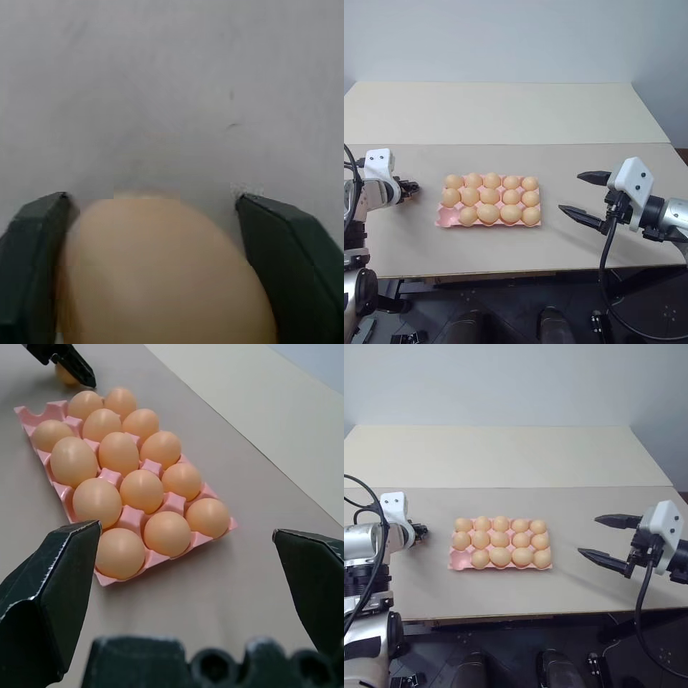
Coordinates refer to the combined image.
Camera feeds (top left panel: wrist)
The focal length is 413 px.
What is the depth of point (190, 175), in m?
0.104
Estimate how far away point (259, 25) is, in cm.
11.6
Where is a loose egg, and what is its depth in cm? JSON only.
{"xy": [160, 301], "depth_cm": 6.7}
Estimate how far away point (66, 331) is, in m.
0.077
